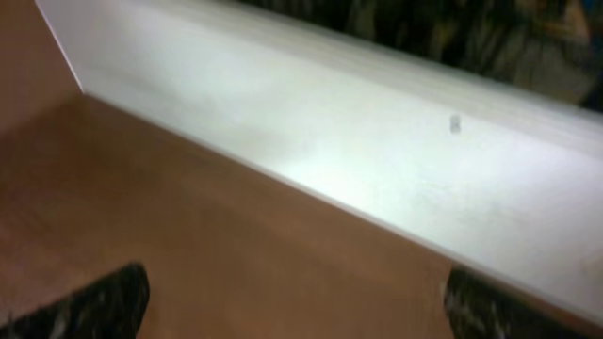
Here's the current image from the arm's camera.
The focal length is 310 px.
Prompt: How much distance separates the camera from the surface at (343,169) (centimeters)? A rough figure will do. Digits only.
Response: 72

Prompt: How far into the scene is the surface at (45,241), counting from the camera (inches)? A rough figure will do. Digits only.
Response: 25

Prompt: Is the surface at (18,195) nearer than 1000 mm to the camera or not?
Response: Yes

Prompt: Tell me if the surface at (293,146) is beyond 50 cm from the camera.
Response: Yes

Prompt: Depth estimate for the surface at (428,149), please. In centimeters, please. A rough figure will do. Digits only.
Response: 58

